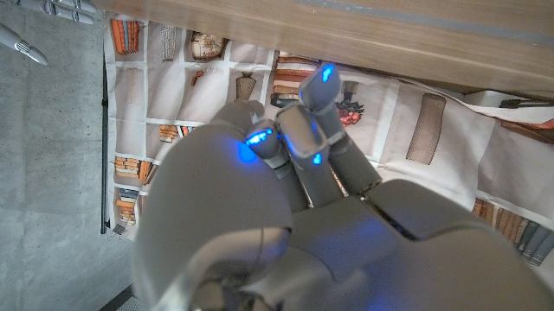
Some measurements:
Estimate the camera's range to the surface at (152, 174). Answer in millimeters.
Depth: 794 millimeters.
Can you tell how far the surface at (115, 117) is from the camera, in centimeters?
Approximately 86.3 centimeters.
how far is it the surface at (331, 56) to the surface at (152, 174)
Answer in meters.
0.774 meters or so.
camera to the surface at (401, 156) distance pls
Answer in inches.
The surface at (401, 156) sits about 19.1 inches away.
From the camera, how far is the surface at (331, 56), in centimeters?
The camera is 51.1 centimeters from the surface at (331, 56).
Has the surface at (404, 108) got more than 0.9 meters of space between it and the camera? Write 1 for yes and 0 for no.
0
